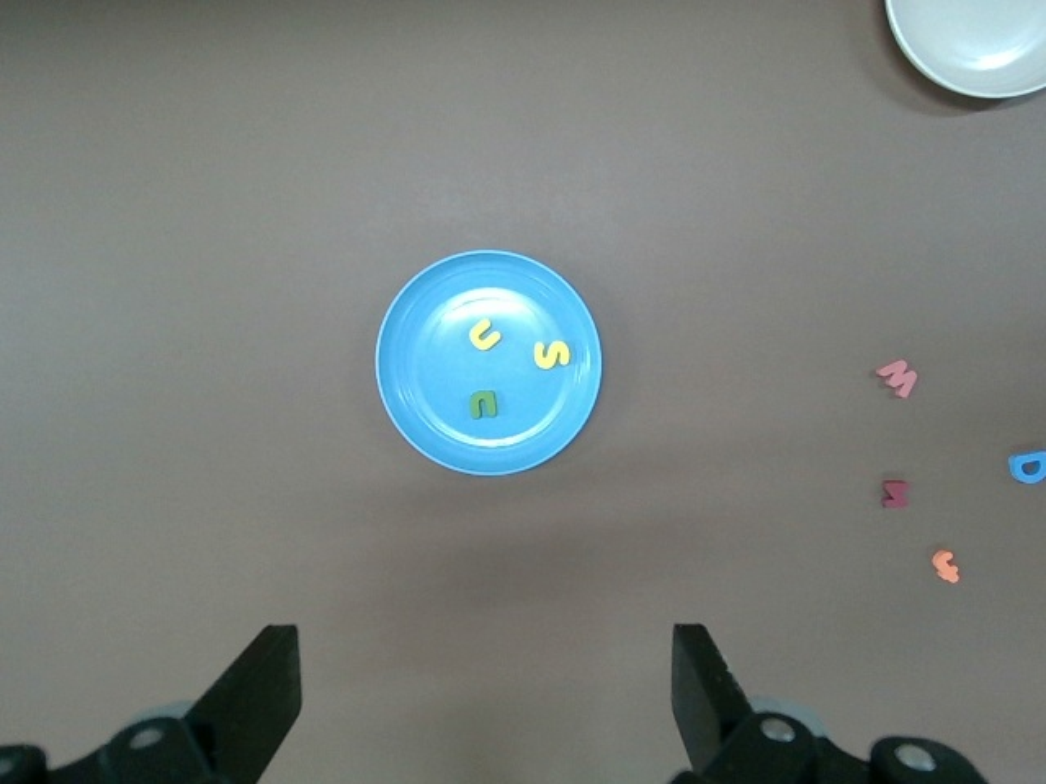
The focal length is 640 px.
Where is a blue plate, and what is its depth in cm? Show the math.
Position in the image: (487, 358)
Endpoints: (376, 362), (600, 362)
Size in the image = 600 - 376 = 224 px
True size ≈ 19.6 cm
Distance from the camera = focal length × true size / size in the image = 640 × 19.6 / 224 = 56.0 cm
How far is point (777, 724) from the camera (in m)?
0.10
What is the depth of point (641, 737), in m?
0.62
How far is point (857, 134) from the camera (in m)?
0.56
